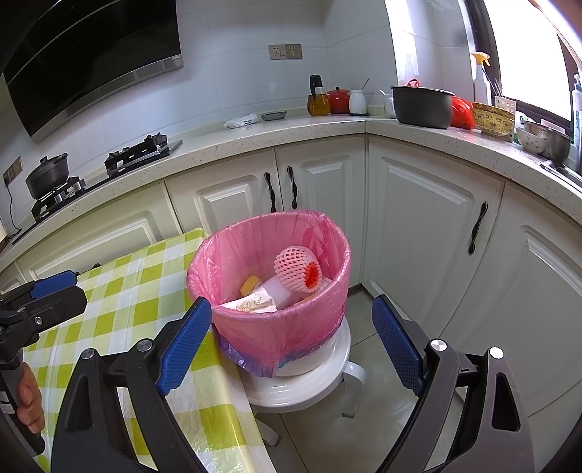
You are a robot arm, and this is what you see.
Which lies at the greater depth: the point at 298,89 or the point at 274,408?
A: the point at 298,89 B: the point at 274,408
A
Tell me how far it is between the point at 274,408 and the point at 220,287.
A: 45.4 inches B: 4.4 inches C: 9.5 inches D: 20.8 inches
C
What is the true 3D distance from the point at 383,63 to the point at 302,390?
A: 41.4 inches B: 29.5 inches
A
Estimate depth: the point at 302,390.
A: 13.0 inches B: 5.1 inches C: 8.1 inches
A
